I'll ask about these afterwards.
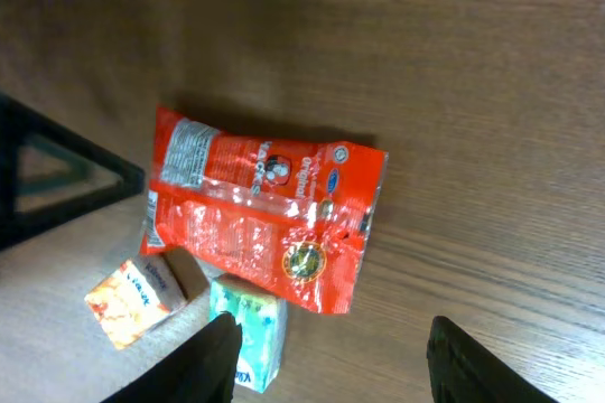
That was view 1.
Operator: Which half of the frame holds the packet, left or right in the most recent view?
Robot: left
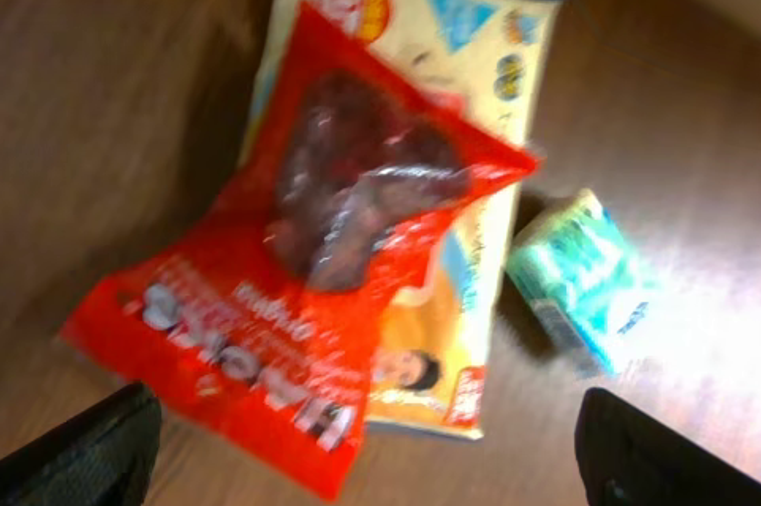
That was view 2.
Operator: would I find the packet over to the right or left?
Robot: right
